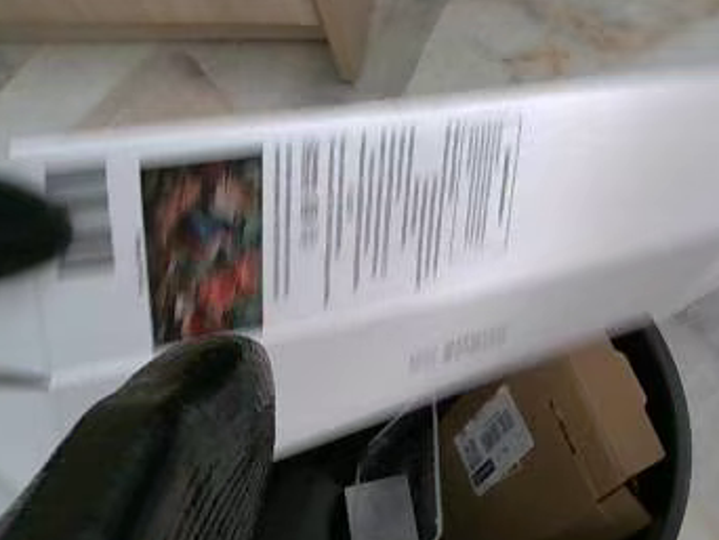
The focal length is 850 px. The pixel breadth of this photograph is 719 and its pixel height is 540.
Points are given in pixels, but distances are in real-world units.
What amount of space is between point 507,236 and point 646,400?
30.0 cm

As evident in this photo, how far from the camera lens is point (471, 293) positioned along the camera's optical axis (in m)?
0.288

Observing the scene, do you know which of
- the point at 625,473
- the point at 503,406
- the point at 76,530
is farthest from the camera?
the point at 503,406

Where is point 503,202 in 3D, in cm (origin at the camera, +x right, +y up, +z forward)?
(4.7, 2.2, 27.9)

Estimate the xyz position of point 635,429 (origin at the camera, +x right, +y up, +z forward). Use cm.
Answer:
(17.1, -9.9, 51.1)

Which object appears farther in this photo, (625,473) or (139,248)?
(625,473)

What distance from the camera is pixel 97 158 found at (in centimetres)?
20.9

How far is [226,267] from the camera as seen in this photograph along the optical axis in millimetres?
230

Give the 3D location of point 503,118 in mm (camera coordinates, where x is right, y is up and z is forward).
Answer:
(45, 47, 266)

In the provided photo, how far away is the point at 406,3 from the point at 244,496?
974 mm

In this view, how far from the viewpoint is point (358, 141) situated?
0.243 m

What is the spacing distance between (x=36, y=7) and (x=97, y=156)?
0.874m

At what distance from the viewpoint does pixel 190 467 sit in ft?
0.237

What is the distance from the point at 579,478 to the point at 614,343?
9.6 cm

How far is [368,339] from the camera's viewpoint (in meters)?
0.275

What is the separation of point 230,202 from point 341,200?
34 mm

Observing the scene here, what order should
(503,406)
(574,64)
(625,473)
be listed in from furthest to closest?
(574,64) → (503,406) → (625,473)

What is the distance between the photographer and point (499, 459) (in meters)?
0.609

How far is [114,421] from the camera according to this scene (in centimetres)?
7.3

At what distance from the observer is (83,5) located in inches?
38.42

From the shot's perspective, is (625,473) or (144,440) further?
(625,473)

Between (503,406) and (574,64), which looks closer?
(503,406)

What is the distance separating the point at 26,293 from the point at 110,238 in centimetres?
2.3
